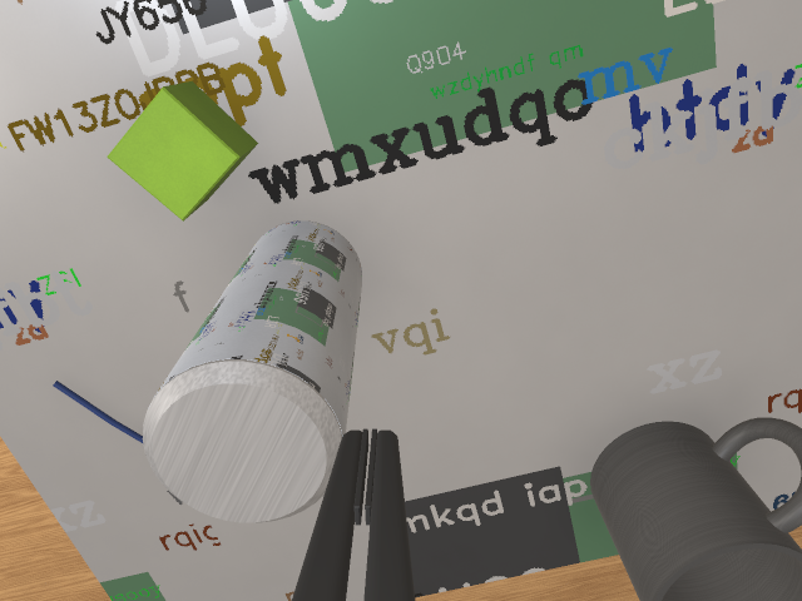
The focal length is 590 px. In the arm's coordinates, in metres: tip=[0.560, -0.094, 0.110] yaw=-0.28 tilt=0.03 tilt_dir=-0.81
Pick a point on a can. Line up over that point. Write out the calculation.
Can: at (263, 382)
Where the gripper would land: (379, 248)
Error right in the picture ≈ -0.026 m
Error up in the picture ≈ 0.010 m, after correcting for the viewing angle (in raw pixels, the point is below the landing spot)
Picture right, in the arm's axes = (cos(yaw), sin(yaw)) = (cos(-0.28), sin(-0.28)) = (0.961, -0.276)
Picture up, in the arm's axes = (-sin(yaw), cos(yaw)) = (0.276, 0.961)
Move = error right * picture right + error up * picture up = -0.026 * (0.961, -0.276) + 0.010 * (0.276, 0.961) = (-0.022, 0.017) m
New position = tip + move = (0.560, -0.094) + (-0.022, 0.017) = (0.538, -0.077) m
Distance to move = sqrt((-0.022)^2 + 0.017^2) = 0.028 m
Lined up already (within 0.02 m)? 0.028 >= 0.02, so no
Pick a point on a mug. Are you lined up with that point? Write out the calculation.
Mug: at (698, 515)
Where the gripper would land: (379, 248)
Error right in the picture ≈ 0.137 m
Error up in the picture ≈ -0.104 m
Picture right, in the arm's axes = (cos(yaw), sin(yaw)) = (cos(-0.28), sin(-0.28)) = (0.961, -0.276)
Picture up, in the arm's axes = (-sin(yaw), cos(yaw)) = (0.276, 0.961)
Move = error right * picture right + error up * picture up = 0.137 * (0.961, -0.276) + (-0.104) * (0.276, 0.961) = (0.103, -0.138) m
New position = tip + move = (0.560, -0.094) + (0.103, -0.138) = (0.663, -0.232) m
Distance to move = sqrt(0.103^2 + (-0.138)^2) = 0.172 m
Lined up (within 0.02 m)? 0.172 >= 0.02, so no
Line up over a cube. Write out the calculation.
Cube: at (182, 148)
Where the gripper would land: (379, 248)
Error right in the picture ≈ -0.070 m
Error up in the picture ≈ 0.053 m
Picture right, in the arm's axes = (cos(yaw), sin(yaw)) = (cos(-0.28), sin(-0.28)) = (0.961, -0.276)
Picture up, in the arm's axes = (-sin(yaw), cos(yaw)) = (0.276, 0.961)
Move = error right * picture right + error up * picture up = -0.070 * (0.961, -0.276) + 0.053 * (0.276, 0.961) = (-0.053, 0.070) m
New position = tip + move = (0.560, -0.094) + (-0.053, 0.070) = (0.507, -0.024) m
Distance to move = sqrt((-0.053)^2 + 0.070^2) = 0.088 m
Lined up already (within 0.02 m)? 0.088 >= 0.02, so no
